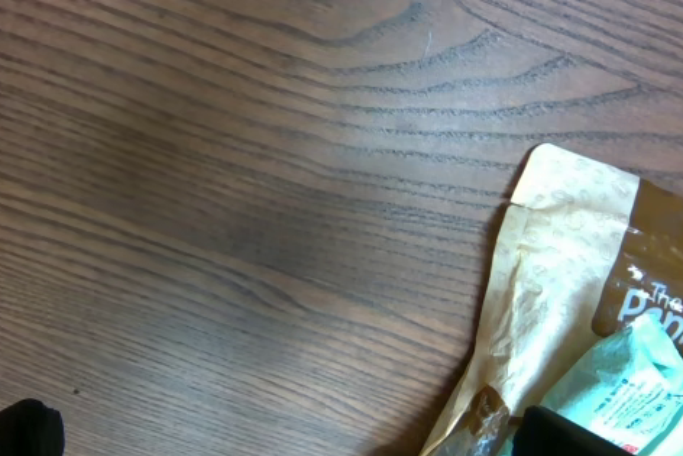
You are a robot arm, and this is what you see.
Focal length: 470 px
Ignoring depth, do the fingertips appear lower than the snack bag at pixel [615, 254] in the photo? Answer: Yes.
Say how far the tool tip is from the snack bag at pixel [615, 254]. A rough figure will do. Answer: About 17 cm.
